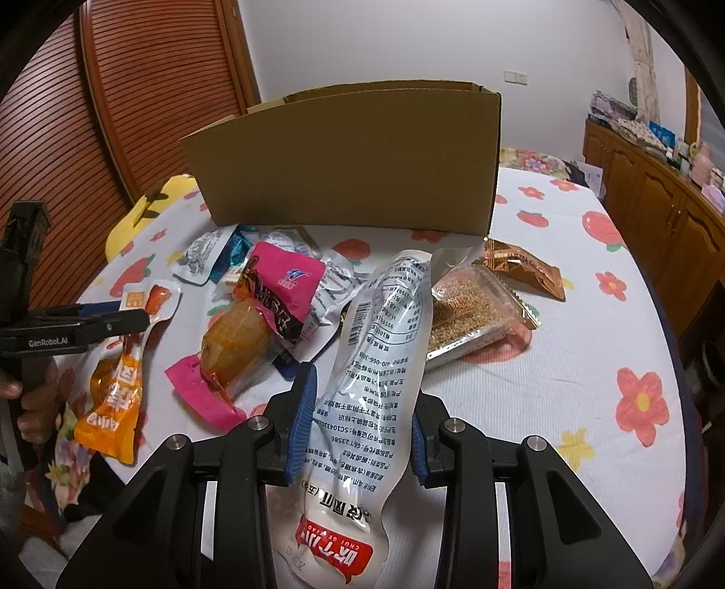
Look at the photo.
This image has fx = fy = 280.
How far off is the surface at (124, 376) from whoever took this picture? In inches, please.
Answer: The surface at (124, 376) lies at roughly 5.7 inches from the camera.
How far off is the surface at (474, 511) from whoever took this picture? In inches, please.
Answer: The surface at (474, 511) lies at roughly 1.7 inches from the camera.
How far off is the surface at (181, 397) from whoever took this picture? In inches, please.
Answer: The surface at (181, 397) lies at roughly 5.9 inches from the camera.
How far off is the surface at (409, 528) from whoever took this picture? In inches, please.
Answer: The surface at (409, 528) lies at roughly 3.5 inches from the camera.
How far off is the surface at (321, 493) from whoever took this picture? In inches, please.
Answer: The surface at (321, 493) lies at roughly 3.4 inches from the camera.
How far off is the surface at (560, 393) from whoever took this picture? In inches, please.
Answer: The surface at (560, 393) lies at roughly 4.6 inches from the camera.
